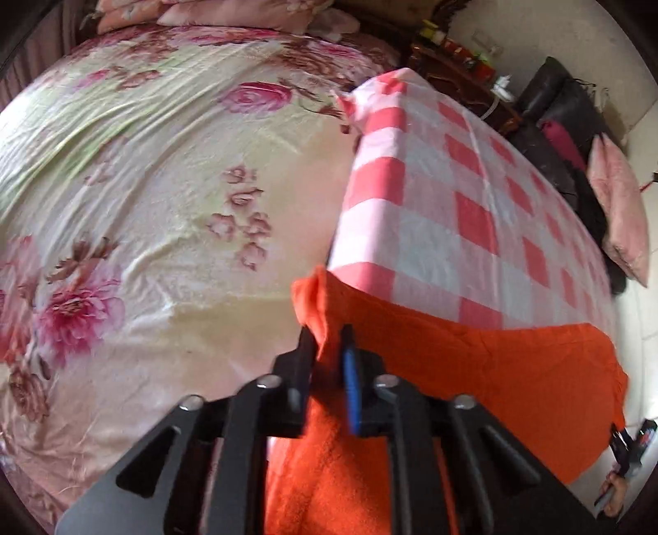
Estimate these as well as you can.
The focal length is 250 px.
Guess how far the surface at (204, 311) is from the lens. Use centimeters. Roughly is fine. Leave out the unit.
24
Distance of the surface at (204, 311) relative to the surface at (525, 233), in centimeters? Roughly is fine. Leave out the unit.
37
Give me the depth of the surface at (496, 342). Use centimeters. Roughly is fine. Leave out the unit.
15
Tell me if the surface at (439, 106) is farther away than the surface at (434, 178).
Yes
